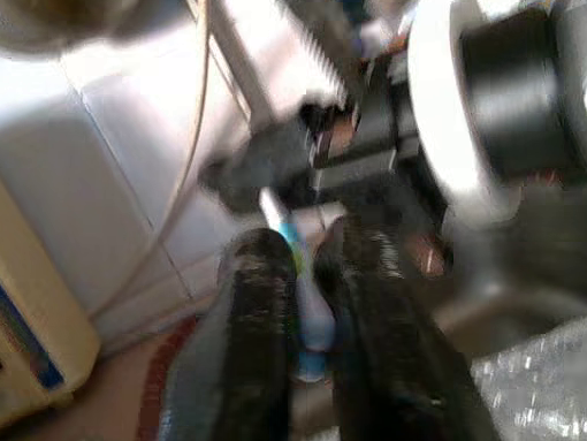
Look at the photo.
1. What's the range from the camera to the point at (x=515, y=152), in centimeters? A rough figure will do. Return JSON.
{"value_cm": 11}
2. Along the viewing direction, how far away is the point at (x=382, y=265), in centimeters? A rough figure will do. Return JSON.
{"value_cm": 8}
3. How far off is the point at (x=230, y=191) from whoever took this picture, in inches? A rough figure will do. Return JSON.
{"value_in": 7}
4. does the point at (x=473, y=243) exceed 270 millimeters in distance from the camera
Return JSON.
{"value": true}
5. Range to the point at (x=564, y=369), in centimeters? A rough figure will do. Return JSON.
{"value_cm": 16}
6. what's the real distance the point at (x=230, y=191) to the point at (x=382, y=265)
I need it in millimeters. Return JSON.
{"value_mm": 101}
